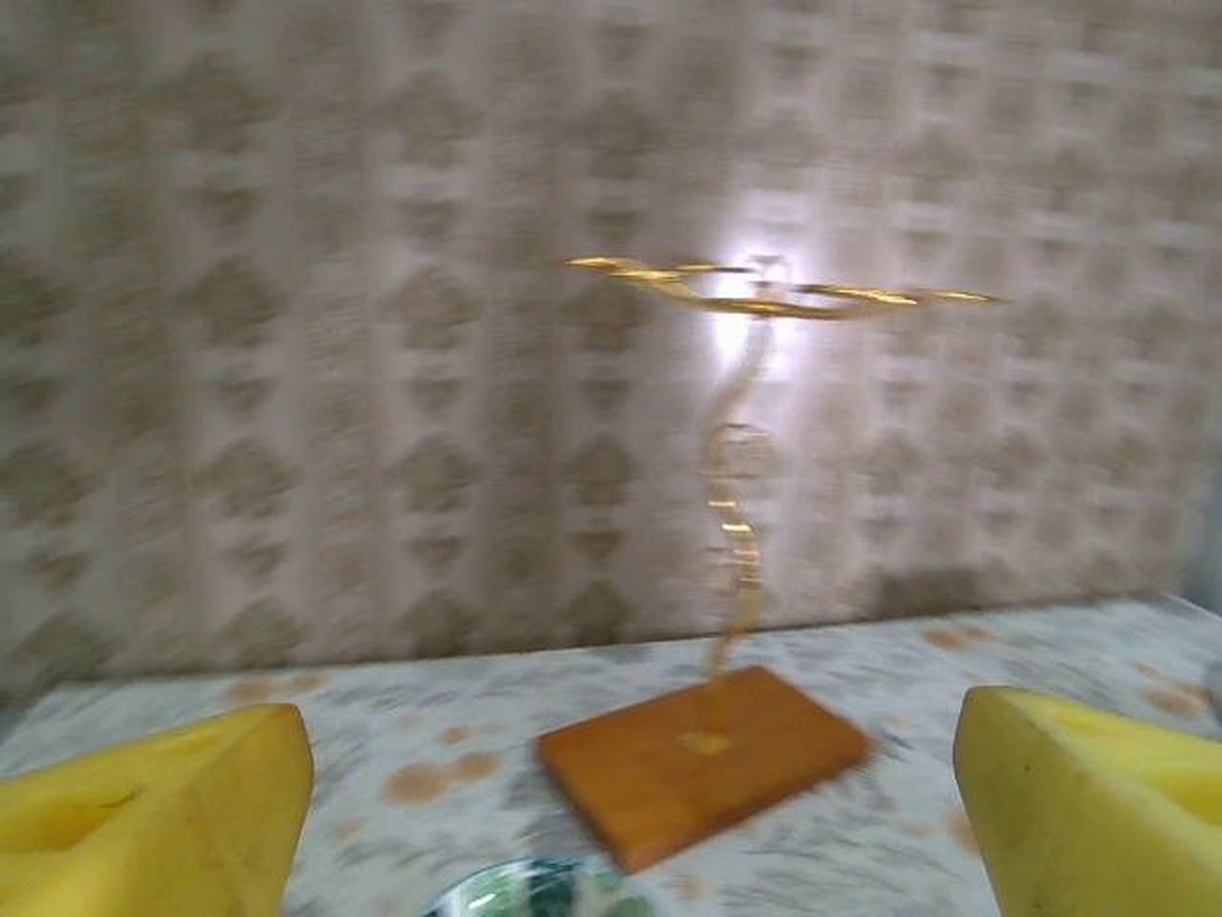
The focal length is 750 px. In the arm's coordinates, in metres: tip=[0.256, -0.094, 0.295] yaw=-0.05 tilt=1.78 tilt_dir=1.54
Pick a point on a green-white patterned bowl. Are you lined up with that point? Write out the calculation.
Green-white patterned bowl: pixel (541, 887)
Where the gripper would land if lowered straight down: below the image
Error right in the image ≈ -0.030 m
Error up in the image ≈ 0.216 m
Image right, in the arm's axes = (cos(yaw), sin(yaw)) = (cos(-0.05), sin(-0.05)) = (0.999, -0.050)
Image up, in the arm's axes = (-sin(yaw), cos(yaw)) = (0.050, 0.999)
Move = error right × image right + error up × image up = -0.030 × (0.999, -0.050) + 0.216 × (0.050, 0.999) = (-0.019, 0.217) m
New position = tip + move = (0.256, -0.094) + (-0.019, 0.217) = (0.237, 0.123) m
Distance to move = √((-0.019)² + 0.217²) = 0.218 m
Lined up (within 0.02 m)? 0.218 ≥ 0.02, so no
